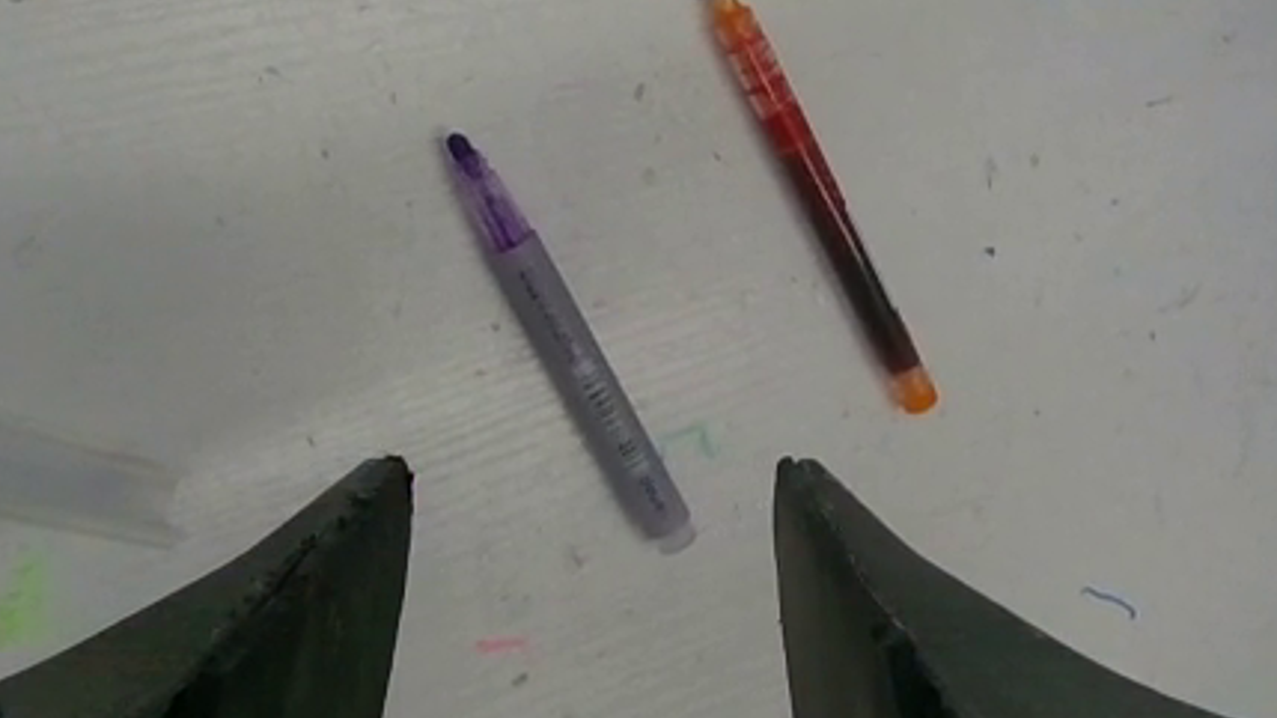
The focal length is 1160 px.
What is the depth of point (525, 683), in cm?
25.9
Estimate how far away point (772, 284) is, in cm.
27.6
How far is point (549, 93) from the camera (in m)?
0.247
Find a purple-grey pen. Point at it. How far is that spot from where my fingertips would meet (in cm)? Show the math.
Where the fingertips would meet: at (598, 473), depth ≈ 14.8 cm
Purple-grey pen: at (528, 272), depth ≈ 24.7 cm
Ahead = object depth - fingertip depth = 24.7 - 14.8 = 9.9 cm
Right of the fingertips ≈ -2.0 cm
Down from the fingertips ≈ -2.6 cm
Straight-line distance = √(ahead² + right² + down²) = √(9.9² + (-2.0)² + (-2.6)²) = 10.4 cm
